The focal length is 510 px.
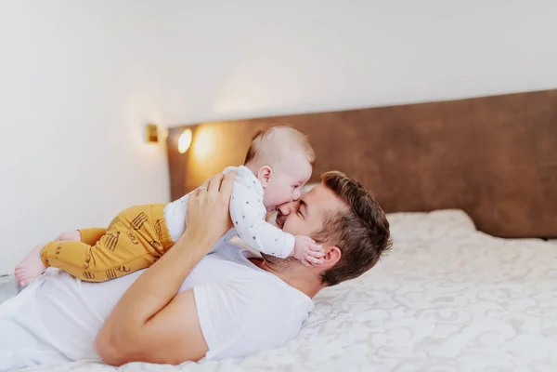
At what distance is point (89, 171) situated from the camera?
107 inches

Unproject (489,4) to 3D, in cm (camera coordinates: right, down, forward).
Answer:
(121, -104, 291)

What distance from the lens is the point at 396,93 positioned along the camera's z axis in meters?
3.08

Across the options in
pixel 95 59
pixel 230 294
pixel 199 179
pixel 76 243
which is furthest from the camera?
pixel 199 179

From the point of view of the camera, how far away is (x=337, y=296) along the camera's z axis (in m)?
1.66

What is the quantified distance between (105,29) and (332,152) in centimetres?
149

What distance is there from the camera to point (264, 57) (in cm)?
331

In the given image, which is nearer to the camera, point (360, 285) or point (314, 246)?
point (314, 246)

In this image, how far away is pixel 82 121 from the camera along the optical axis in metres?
2.66

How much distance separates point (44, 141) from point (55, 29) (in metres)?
0.56

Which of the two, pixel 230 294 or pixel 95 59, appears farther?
pixel 95 59

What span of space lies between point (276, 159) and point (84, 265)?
1.97 ft

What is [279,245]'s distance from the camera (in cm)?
127

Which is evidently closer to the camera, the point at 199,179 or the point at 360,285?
the point at 360,285

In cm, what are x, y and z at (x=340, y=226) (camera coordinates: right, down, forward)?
(16, 11, 134)

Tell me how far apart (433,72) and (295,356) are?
92.4 inches

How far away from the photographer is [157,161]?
11.2 ft

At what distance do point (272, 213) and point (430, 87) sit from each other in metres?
1.93

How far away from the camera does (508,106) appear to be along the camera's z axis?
2803mm

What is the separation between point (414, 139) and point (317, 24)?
3.14ft

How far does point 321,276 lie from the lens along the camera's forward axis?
1371 mm

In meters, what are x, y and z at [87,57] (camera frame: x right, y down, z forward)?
(-1.02, -0.69, 2.71)

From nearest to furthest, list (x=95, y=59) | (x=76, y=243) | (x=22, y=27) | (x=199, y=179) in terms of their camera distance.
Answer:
1. (x=76, y=243)
2. (x=22, y=27)
3. (x=95, y=59)
4. (x=199, y=179)
